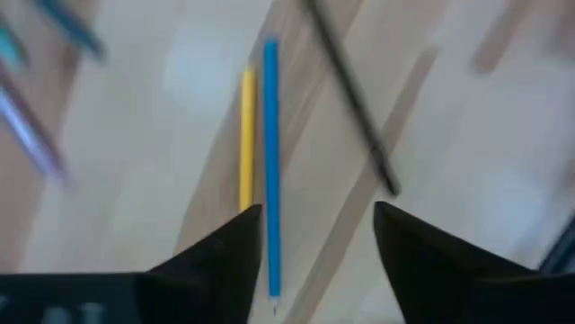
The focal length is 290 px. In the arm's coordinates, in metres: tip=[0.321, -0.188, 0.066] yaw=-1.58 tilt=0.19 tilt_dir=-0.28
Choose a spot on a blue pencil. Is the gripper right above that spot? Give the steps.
Blue pencil: at (270, 48)
Going straight down, the gripper lands at: (301, 175)
Offset right in the picture ≈ -0.017 m
Offset up in the picture ≈ 0.074 m
Picture right, in the arm's axes = (cos(yaw), sin(yaw)) = (cos(-1.58), sin(-1.58)) = (-0.009, -1.000)
Picture up, in the arm's axes = (-sin(yaw), cos(yaw)) = (1.000, -0.009)
Move = offset right * picture right + offset up * picture up = -0.017 * (-0.009, -1.000) + 0.074 * (1.000, -0.009) = (0.074, 0.016) m
Goal = tip + move = (0.321, -0.188) + (0.074, 0.016) = (0.395, -0.172) m
Distance to move = sqrt(0.074^2 + 0.016^2) = 0.076 m
Lined up (within 0.02 m)? 0.076 >= 0.02, so no
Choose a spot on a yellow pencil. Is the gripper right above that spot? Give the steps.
Yellow pencil: at (248, 84)
Going straight down, the gripper lands at: (301, 175)
Offset right in the picture ≈ -0.031 m
Offset up in the picture ≈ 0.055 m
Picture right, in the arm's axes = (cos(yaw), sin(yaw)) = (cos(-1.58), sin(-1.58)) = (-0.009, -1.000)
Picture up, in the arm's axes = (-sin(yaw), cos(yaw)) = (1.000, -0.009)
Move = offset right * picture right + offset up * picture up = -0.031 * (-0.009, -1.000) + 0.055 * (1.000, -0.009) = (0.055, 0.031) m
Goal = tip + move = (0.321, -0.188) + (0.055, 0.031) = (0.376, -0.157) m
Distance to move = sqrt(0.055^2 + 0.031^2) = 0.063 m
Lined up (within 0.02 m)? 0.063 >= 0.02, so no
